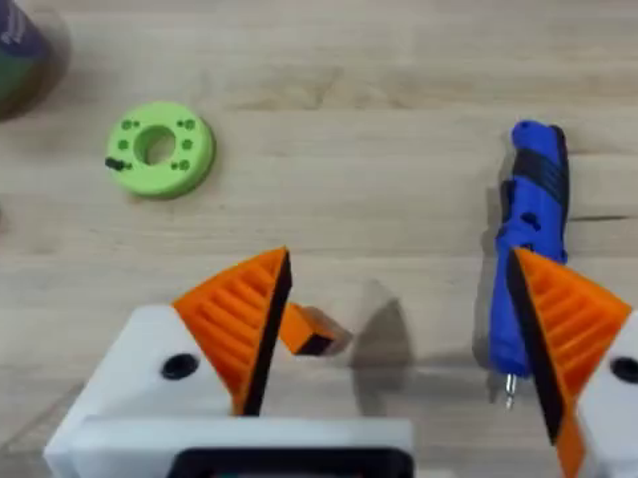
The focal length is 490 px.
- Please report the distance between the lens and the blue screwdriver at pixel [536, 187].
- 38.0 centimeters
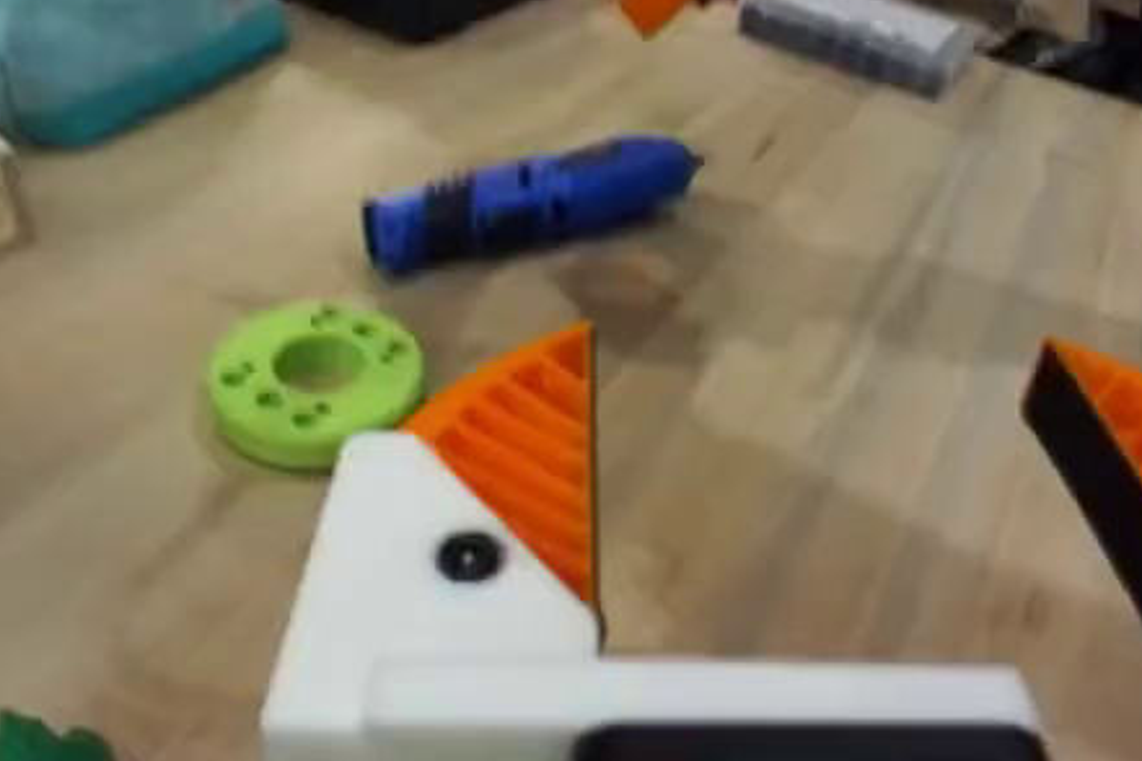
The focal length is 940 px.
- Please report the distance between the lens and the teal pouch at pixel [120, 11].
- 55.1 centimeters
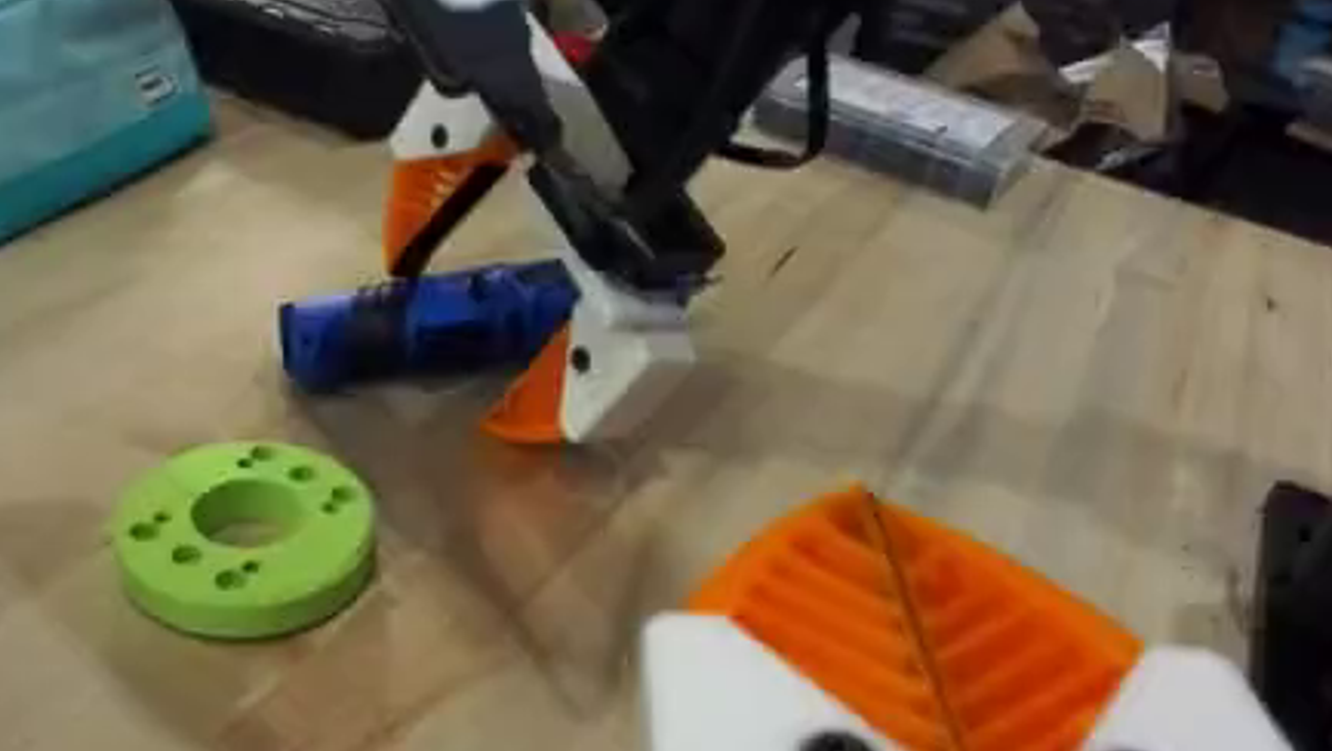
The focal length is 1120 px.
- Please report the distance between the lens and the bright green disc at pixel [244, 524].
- 40.9 centimeters
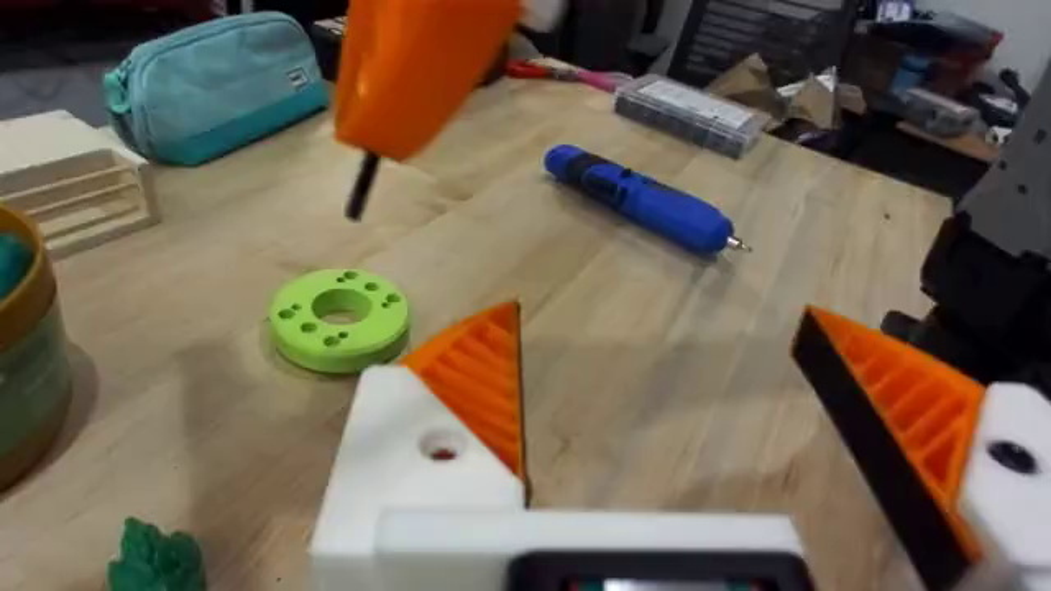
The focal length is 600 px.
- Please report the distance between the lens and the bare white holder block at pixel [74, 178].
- 41.6 centimeters
